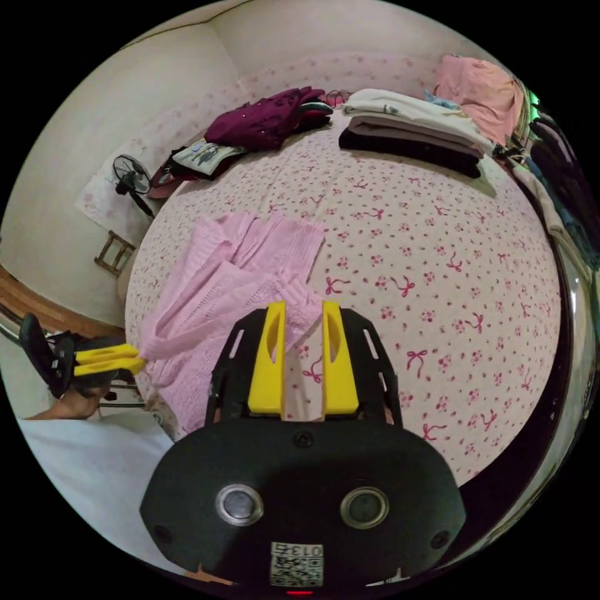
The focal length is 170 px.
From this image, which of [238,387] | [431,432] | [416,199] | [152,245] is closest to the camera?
[238,387]

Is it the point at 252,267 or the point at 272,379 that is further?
the point at 252,267

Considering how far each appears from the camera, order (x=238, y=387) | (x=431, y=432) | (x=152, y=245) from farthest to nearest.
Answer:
(x=152, y=245), (x=431, y=432), (x=238, y=387)

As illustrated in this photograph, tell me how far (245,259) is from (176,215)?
0.45 meters

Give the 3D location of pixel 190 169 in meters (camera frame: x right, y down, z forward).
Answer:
(-0.395, -0.485, 0.441)

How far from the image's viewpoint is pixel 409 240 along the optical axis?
8.68 inches

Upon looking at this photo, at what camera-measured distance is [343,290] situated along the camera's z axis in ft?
0.72

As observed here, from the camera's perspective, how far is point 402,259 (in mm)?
214

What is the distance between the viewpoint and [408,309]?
19.1cm

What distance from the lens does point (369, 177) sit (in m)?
0.29

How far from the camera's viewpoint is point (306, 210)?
291 millimetres

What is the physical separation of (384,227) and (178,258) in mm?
447

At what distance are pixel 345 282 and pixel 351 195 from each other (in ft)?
0.61

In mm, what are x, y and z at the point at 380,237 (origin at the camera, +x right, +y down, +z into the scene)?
(119, -99, 233)

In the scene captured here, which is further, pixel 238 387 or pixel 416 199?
pixel 416 199

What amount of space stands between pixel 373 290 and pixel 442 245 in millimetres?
142

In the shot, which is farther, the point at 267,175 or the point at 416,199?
the point at 267,175

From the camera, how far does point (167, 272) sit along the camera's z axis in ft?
1.18

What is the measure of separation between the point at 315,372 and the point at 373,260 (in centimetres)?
16.3

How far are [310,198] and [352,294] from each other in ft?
0.71

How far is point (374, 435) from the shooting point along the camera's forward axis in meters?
0.04

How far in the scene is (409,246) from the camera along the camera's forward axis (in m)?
0.22

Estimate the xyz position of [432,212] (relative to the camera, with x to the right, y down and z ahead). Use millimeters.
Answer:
(227, -159, 225)
